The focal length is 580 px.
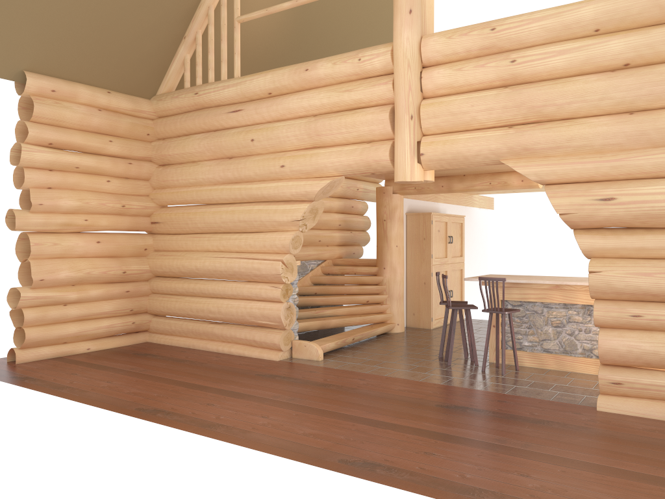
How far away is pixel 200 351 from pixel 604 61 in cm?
713

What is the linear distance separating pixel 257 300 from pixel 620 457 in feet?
18.7

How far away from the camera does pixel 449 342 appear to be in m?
8.70

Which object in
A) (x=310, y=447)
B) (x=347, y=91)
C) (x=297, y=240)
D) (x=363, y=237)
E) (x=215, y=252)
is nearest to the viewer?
(x=310, y=447)

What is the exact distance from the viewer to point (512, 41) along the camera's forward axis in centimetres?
681

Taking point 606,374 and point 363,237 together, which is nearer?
point 606,374

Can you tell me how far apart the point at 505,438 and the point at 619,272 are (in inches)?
87.4

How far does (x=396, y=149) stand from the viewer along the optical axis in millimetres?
7521

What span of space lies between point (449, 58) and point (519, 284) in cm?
334

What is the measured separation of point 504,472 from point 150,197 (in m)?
8.04

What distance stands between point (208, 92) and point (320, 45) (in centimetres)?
384

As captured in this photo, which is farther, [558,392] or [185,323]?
[185,323]

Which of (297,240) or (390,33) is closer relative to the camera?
(297,240)

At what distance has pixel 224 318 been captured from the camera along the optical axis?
30.9 ft

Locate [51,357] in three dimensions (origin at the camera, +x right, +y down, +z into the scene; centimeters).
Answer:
(-439, 169, 900)

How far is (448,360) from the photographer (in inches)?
332

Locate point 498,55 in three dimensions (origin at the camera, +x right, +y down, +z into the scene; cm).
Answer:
(200, -233, 694)

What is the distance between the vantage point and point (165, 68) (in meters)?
10.3

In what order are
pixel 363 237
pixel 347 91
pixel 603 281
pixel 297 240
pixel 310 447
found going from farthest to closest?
pixel 363 237 → pixel 297 240 → pixel 347 91 → pixel 603 281 → pixel 310 447

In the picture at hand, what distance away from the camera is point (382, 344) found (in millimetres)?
10114

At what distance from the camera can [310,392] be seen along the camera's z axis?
695 centimetres

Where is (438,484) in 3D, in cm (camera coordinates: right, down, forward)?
(79, 176, 431)

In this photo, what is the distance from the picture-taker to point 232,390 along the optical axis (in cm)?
705
